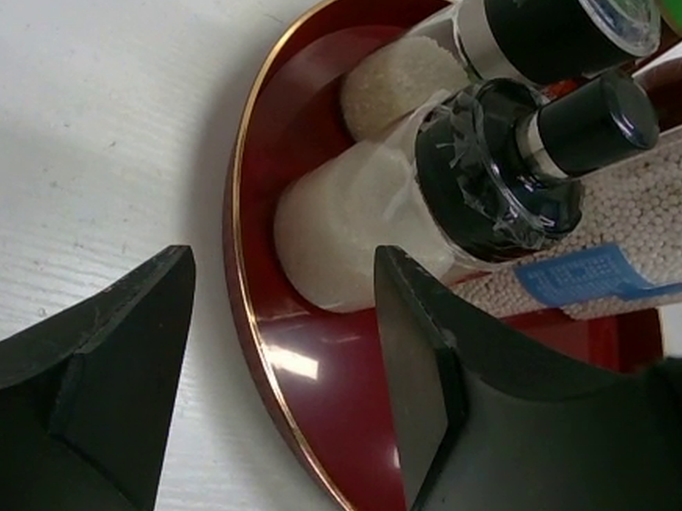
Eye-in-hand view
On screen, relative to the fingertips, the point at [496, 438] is lower.
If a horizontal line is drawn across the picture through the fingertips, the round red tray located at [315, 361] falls below it.
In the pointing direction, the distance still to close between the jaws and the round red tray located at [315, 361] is 2.4 centimetres.
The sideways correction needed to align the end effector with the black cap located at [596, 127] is 8.4 centimetres to the right.
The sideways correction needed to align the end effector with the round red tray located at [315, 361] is 1.0 centimetres to the right.
